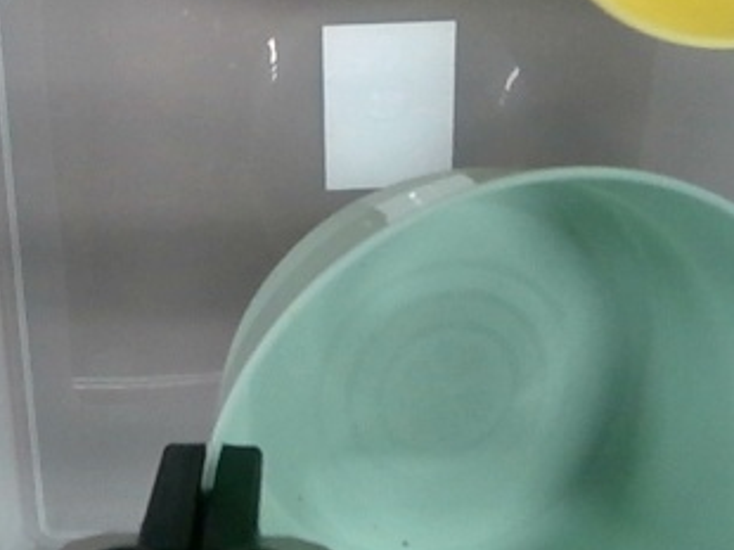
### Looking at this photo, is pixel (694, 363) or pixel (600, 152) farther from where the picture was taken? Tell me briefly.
Probably pixel (600, 152).

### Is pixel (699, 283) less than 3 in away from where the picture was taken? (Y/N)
N

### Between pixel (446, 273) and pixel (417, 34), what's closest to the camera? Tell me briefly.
Pixel (446, 273) is closest.

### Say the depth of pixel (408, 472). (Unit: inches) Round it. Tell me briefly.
I'd estimate 8 in.

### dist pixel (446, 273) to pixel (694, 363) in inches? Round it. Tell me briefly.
Approximately 2 in.

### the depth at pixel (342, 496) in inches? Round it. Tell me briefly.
That's 8 in.

